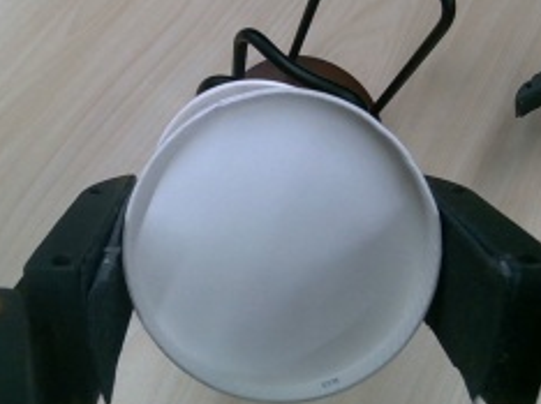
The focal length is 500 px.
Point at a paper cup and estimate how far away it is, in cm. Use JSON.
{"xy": [283, 241], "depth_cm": 8.4}
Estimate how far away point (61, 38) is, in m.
0.35
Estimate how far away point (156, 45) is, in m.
0.35
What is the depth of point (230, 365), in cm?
8.5
